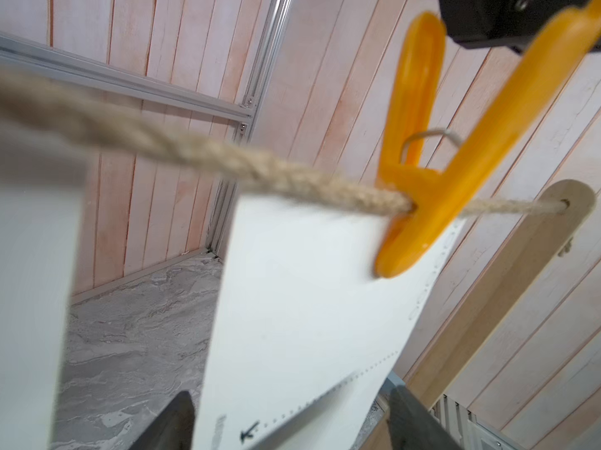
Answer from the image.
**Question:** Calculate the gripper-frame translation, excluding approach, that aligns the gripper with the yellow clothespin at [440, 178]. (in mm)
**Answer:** Right: 33mm; up: 71mm.

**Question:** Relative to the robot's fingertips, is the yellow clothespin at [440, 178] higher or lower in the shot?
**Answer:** Higher.

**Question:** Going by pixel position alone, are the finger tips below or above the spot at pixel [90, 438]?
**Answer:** Above.

